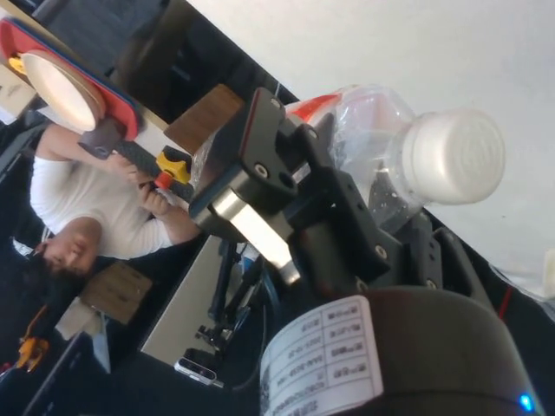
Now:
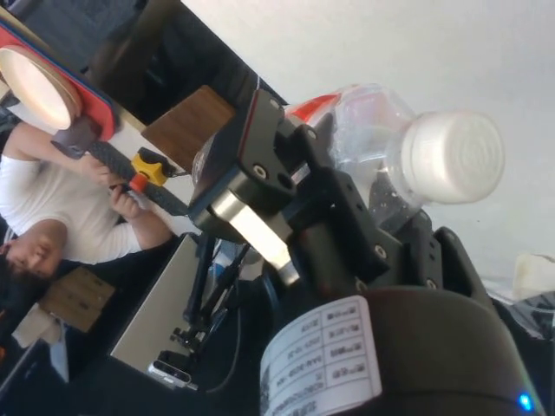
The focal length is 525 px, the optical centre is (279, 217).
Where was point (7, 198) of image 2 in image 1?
[42, 197]
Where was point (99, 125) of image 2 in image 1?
[123, 125]
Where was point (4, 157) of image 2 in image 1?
[37, 158]
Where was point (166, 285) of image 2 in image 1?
[194, 282]
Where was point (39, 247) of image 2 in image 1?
[75, 245]
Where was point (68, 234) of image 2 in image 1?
[102, 231]
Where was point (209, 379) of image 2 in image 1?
[235, 376]
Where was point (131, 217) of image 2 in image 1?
[161, 213]
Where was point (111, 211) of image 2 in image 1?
[141, 208]
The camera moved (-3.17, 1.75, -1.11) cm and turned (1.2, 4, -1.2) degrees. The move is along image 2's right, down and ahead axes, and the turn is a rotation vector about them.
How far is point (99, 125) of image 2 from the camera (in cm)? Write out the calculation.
In image 1: (123, 125)
Lens distortion: small
Corrected for the turn = (123, 125) rotated by (-1.2, -4, 1.2) degrees = (85, 131)
Shift in x = 85 - 99 = -14 px
Pixels from centre = 85 - 279 = -194 px
Depth = (focal length * move right - pixels from centre * move ahead) / shift = (525 * (-3.17) - (-194) * (-1.11)) / (-14) = (-1664.25 - 215.34) / (-14) = -1879.59 / (-14) = 134.3 cm
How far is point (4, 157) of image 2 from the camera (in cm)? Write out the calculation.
In image 1: (37, 158)
Lens distortion: small
Corrected for the turn = (37, 158) rotated by (-1.2, -4, 1.2) degrees = (-7, 162)
Shift in x = -7 - 4 = -11 px
Pixels from centre = -7 - 279 = -286 px
Depth = (focal length * move right - pixels from centre * move ahead) / shift = (525 * (-3.17) - (-286) * (-1.11)) / (-11) = (-1664.25 - 317.46) / (-11) = -1981.71 / (-11) = 180.2 cm
